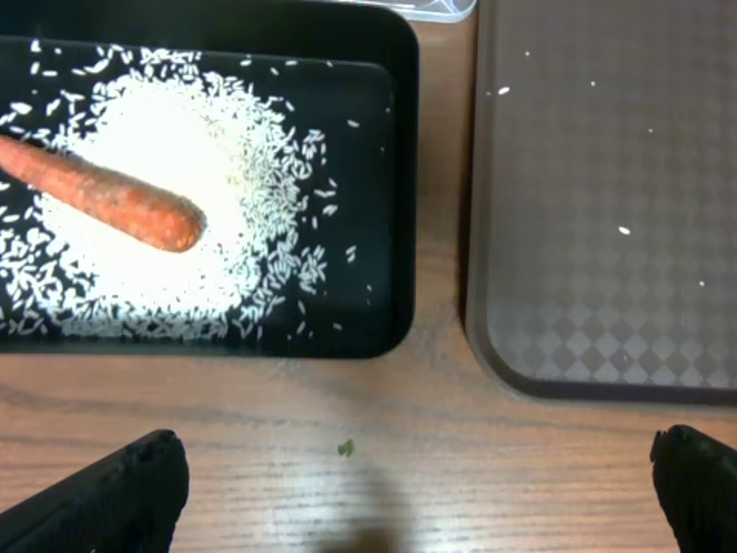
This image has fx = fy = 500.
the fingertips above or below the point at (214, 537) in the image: above
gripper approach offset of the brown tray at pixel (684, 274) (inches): 8
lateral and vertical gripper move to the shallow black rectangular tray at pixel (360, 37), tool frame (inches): 1 left and 3 up
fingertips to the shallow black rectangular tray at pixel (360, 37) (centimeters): 26
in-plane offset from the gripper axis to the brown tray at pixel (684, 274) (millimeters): 163 right and 59 down
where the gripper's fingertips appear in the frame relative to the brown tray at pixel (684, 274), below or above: below
